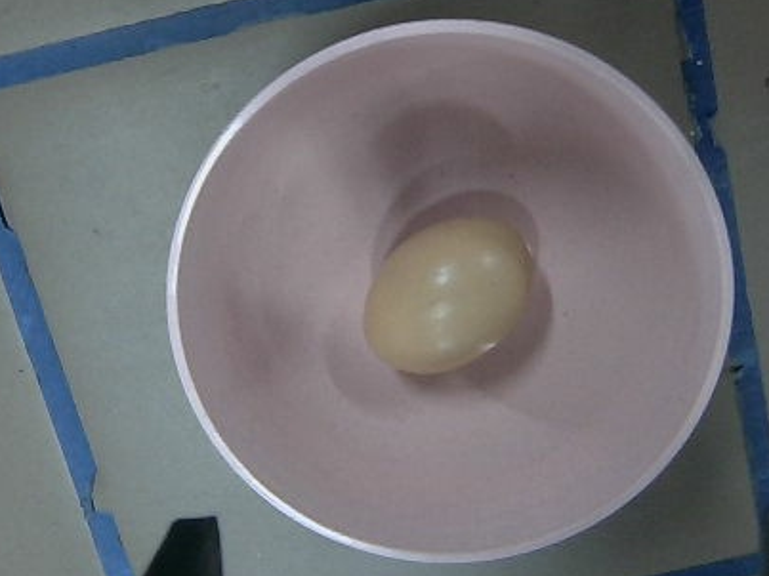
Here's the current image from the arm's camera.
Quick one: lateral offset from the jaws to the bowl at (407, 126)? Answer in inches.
Left: 0.6 inches
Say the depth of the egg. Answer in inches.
10.0 inches
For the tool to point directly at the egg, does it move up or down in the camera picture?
Up
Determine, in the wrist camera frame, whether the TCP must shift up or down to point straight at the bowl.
Up
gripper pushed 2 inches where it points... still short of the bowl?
Yep
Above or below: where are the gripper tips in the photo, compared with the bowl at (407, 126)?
Below
